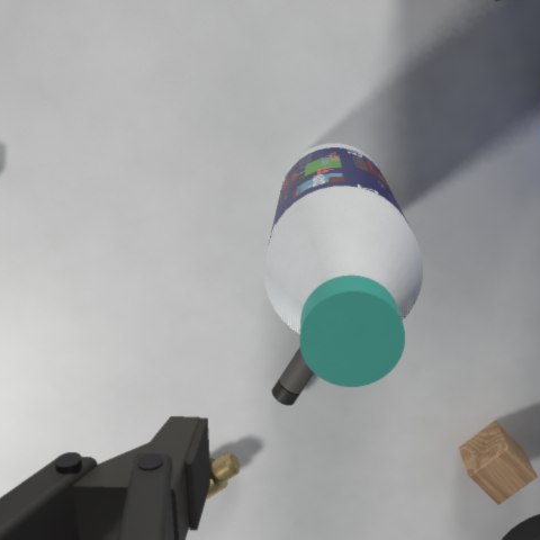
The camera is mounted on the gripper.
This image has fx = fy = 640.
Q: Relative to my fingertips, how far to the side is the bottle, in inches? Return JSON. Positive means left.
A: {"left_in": 0.4}
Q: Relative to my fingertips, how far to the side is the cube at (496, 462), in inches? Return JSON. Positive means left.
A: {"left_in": -3.3}
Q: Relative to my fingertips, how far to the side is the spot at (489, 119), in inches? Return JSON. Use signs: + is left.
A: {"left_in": -2.8}
